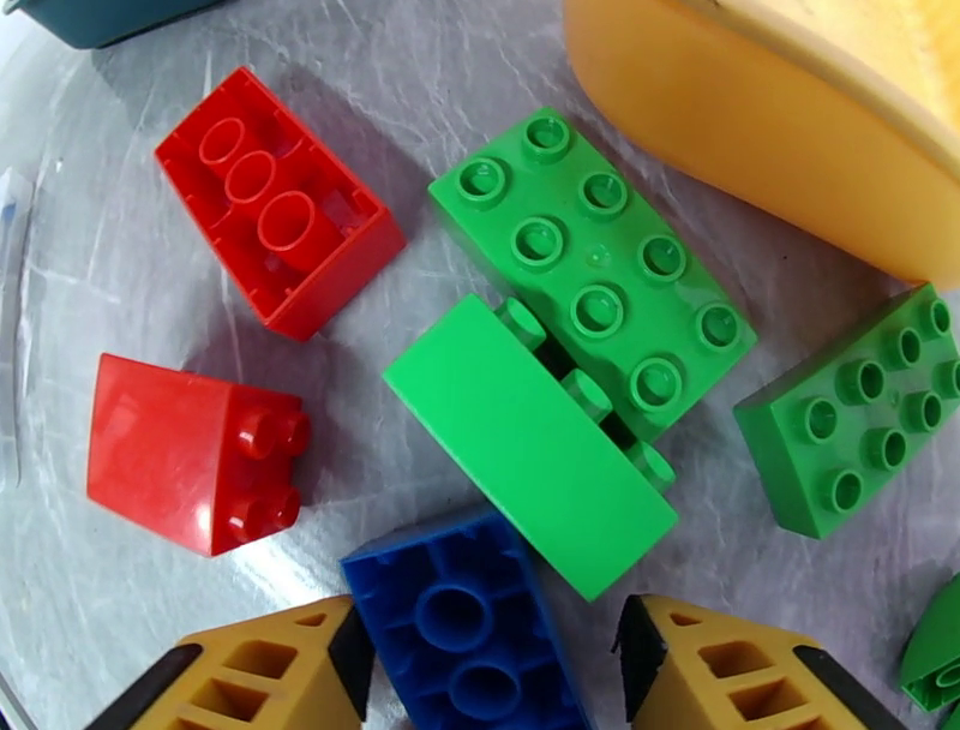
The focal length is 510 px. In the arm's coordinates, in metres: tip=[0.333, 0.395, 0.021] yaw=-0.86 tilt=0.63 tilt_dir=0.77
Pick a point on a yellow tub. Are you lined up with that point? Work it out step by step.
Yellow tub: at (815, 109)
Going straight down, the gripper lands at: (504, 619)
Error right in the image ≈ 0.049 m
Error up in the image ≈ 0.082 m
Image right, in the arm's axes = (cos(yaw), sin(yaw)) = (cos(-0.86), sin(-0.86)) = (0.652, -0.758)
Image up, in the arm's axes = (-sin(yaw), cos(yaw)) = (0.758, 0.652)
Move = error right × image right + error up × image up = 0.049 × (0.652, -0.758) + 0.082 × (0.758, 0.652) = (0.094, 0.016) m
Target = tip + move = (0.333, 0.395) + (0.094, 0.016) = (0.427, 0.411) m
Distance to move = √(0.094² + 0.016²) = 0.095 m
Lined up (within 0.02 m)? 0.095 ≥ 0.02, so no
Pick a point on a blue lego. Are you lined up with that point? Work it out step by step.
Blue lego: at (451, 606)
Going straight down, the gripper lands at: (504, 619)
Error right in the image ≈ -0.010 m
Error up in the image ≈ 0.006 m
Image right, in the arm's axes = (cos(yaw), sin(yaw)) = (cos(-0.86), sin(-0.86)) = (0.652, -0.758)
Image up, in the arm's axes = (-sin(yaw), cos(yaw)) = (0.758, 0.652)
Move = error right × image right + error up × image up = -0.010 × (0.652, -0.758) + 0.006 × (0.758, 0.652) = (-0.002, 0.011) m
Target = tip + move = (0.333, 0.395) + (-0.002, 0.011) = (0.331, 0.406) m
Distance to move = √((-0.002)² + 0.011²) = 0.011 m
Lined up (within 0.02 m)? 0.011 < 0.02, so yes
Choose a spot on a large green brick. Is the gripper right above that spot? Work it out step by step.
Large green brick: at (541, 211)
Going straight down, the gripper lands at: (504, 619)
Error right in the image ≈ 0.008 m
Error up in the image ≈ 0.076 m
Image right, in the arm's axes = (cos(yaw), sin(yaw)) = (cos(-0.86), sin(-0.86)) = (0.652, -0.758)
Image up, in the arm's axes = (-sin(yaw), cos(yaw)) = (0.758, 0.652)
Move = error right × image right + error up × image up = 0.008 × (0.652, -0.758) + 0.076 × (0.758, 0.652) = (0.063, 0.043) m
Target = tip + move = (0.333, 0.395) + (0.063, 0.043) = (0.396, 0.438) m
Distance to move = √(0.063² + 0.043²) = 0.076 m
Lined up (within 0.02 m)? 0.076 ≥ 0.02, so no
